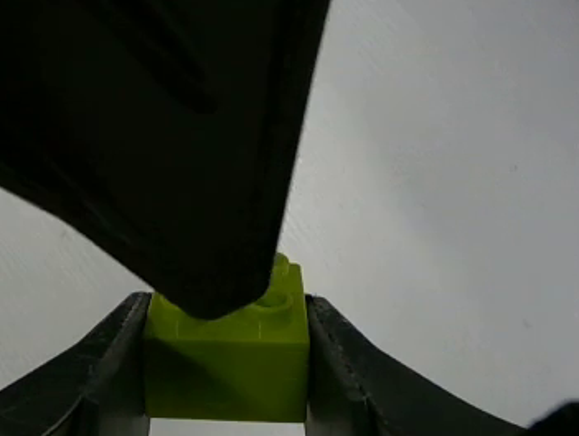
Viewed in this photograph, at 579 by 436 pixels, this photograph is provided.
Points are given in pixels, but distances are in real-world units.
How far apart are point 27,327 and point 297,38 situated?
285mm

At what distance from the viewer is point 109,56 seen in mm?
64

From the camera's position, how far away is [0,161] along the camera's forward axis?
6.8cm

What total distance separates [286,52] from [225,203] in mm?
21

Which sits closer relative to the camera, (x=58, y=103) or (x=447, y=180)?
(x=58, y=103)

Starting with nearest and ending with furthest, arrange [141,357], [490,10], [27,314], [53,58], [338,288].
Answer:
1. [53,58]
2. [141,357]
3. [27,314]
4. [338,288]
5. [490,10]

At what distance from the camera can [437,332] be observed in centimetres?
34.0

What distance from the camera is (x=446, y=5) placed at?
0.384 m

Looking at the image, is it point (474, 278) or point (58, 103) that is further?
point (474, 278)

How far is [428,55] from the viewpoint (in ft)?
1.230

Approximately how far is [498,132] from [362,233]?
3.88 inches

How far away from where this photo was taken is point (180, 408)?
124 mm

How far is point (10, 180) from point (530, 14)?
382 mm

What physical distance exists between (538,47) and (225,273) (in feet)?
1.156

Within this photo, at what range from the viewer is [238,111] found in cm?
7.0

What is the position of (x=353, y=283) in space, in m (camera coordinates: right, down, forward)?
(0.032, 0.033, 0.339)

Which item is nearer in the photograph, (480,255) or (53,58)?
(53,58)

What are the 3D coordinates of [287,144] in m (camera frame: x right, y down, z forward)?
(0.000, -0.008, 0.073)

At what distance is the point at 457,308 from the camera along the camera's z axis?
0.345m

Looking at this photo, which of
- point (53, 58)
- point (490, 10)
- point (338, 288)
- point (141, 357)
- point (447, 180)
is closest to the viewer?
point (53, 58)

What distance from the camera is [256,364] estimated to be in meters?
0.119

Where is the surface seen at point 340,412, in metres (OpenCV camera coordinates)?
(0.007, 0.027, 0.090)
